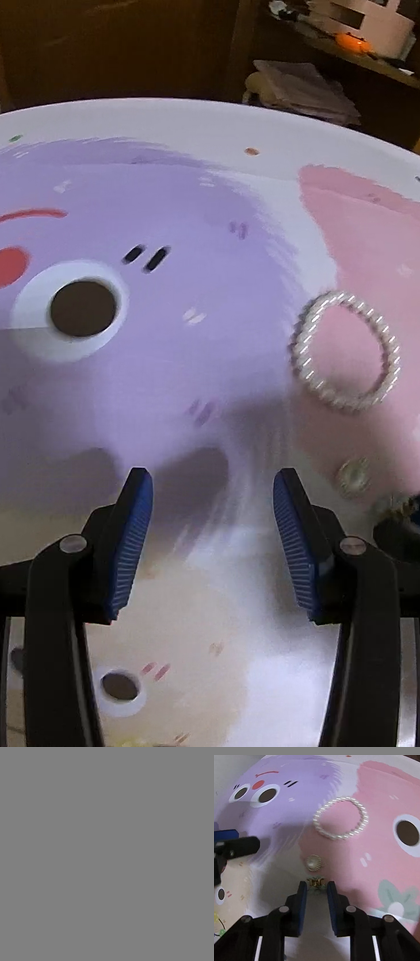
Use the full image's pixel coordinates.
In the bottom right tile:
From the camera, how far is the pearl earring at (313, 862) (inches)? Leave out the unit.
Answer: 5.5
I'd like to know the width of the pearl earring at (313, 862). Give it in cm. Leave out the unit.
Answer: 1.9
